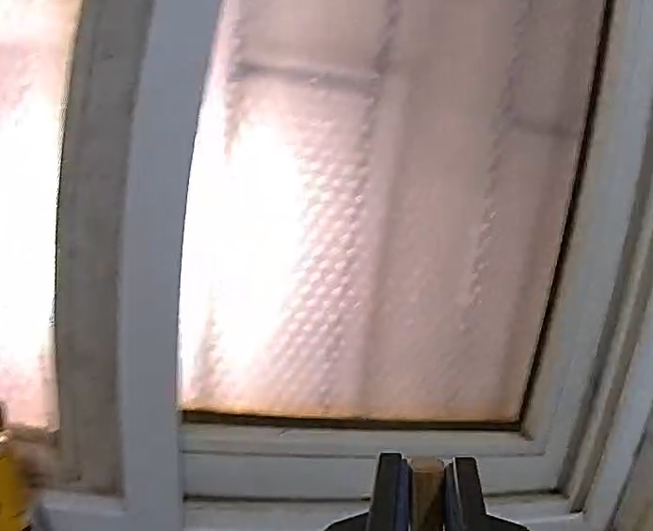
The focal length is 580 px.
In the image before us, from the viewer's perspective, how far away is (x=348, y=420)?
0.460 meters

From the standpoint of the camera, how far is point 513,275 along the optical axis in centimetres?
45.9

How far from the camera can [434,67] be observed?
410mm

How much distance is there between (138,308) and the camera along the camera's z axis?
31.5 cm

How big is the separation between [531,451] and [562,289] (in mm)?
149

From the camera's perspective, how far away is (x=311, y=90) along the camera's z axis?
1.310 feet

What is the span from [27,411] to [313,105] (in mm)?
293

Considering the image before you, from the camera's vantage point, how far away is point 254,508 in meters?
0.408

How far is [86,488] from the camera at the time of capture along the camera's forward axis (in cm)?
35.1

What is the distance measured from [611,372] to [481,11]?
31.1 cm

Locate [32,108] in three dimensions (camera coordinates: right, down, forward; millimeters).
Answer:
(-182, -98, 313)

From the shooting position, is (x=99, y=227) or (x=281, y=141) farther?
(x=281, y=141)

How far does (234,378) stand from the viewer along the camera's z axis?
0.439 m

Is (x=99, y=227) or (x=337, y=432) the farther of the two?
(x=337, y=432)

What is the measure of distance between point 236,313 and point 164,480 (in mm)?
136

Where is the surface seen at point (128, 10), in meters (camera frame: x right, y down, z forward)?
(-0.113, -0.141, 0.287)

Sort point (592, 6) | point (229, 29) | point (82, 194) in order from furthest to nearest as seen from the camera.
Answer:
point (592, 6), point (229, 29), point (82, 194)

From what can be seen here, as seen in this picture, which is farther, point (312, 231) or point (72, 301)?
point (312, 231)

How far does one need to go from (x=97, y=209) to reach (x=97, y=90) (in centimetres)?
6.7

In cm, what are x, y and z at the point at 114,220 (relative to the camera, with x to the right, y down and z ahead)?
(-12.0, -2.7, 31.2)

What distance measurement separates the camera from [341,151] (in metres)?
0.413

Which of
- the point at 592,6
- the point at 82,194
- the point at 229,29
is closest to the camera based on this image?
the point at 82,194

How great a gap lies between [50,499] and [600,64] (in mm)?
534
